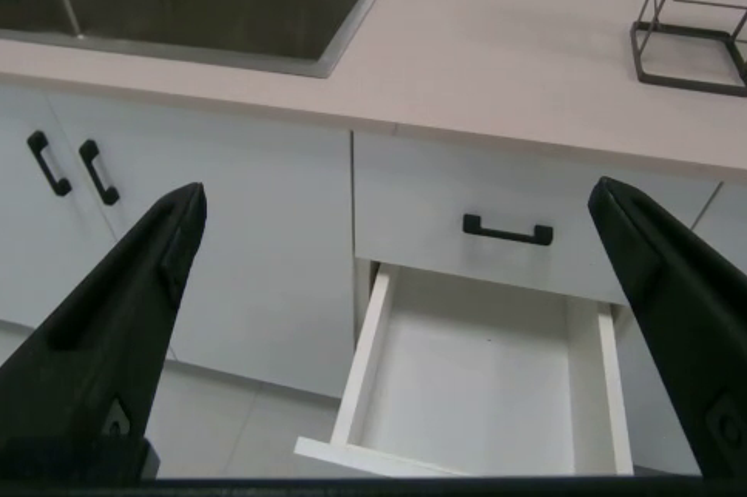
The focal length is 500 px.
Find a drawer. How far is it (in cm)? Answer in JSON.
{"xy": [482, 394], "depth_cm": 74.2}
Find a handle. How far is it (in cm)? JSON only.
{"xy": [540, 238], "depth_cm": 57.6}
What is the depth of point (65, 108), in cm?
60.8
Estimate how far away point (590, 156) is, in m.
0.487
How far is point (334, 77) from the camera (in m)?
0.570
